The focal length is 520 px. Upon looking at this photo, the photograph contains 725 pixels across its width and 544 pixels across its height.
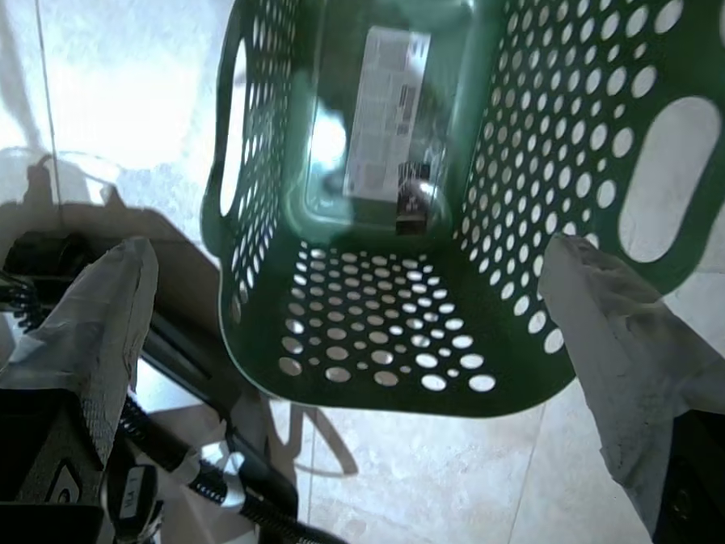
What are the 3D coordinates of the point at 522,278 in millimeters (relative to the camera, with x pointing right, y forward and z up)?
(146, 503, -6)

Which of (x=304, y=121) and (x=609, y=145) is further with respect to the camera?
(x=304, y=121)

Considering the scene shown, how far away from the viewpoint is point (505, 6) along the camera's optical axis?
56.5 cm

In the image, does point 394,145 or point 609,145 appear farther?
point 394,145

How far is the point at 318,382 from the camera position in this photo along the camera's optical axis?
0.41 metres

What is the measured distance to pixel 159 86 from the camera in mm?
582

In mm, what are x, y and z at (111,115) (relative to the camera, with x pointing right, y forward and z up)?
(-297, 587, 185)

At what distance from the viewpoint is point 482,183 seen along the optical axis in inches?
23.92

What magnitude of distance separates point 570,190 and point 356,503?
625 millimetres

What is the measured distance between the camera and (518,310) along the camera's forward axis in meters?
0.49

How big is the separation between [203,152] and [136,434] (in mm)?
334

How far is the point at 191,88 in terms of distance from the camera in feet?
1.93

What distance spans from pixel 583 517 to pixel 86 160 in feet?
3.03

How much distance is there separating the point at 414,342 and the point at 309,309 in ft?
0.34

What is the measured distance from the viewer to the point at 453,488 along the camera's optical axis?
0.85m

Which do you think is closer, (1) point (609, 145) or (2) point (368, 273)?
(1) point (609, 145)

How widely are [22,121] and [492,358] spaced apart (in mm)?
584

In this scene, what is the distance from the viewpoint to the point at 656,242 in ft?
2.32

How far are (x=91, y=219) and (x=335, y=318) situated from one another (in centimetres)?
35.7

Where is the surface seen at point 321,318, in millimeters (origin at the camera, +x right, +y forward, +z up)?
(-40, 495, -45)

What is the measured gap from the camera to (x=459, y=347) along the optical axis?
48.6cm
